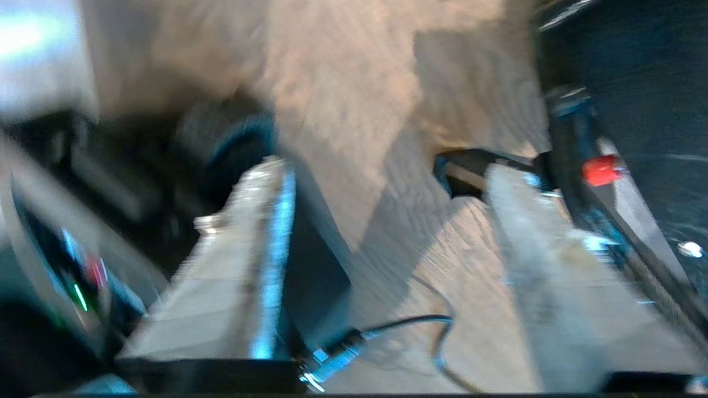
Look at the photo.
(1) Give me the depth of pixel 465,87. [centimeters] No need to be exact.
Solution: Looks like 36 centimeters.
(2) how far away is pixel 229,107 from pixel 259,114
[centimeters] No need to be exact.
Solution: The distance is about 4 centimeters.
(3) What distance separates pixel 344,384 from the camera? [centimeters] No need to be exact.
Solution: About 88 centimeters.
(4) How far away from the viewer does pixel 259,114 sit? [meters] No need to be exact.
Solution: Somewhere near 0.49 meters.
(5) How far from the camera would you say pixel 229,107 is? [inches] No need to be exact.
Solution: Approximately 18 inches.
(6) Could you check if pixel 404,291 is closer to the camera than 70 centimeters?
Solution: yes
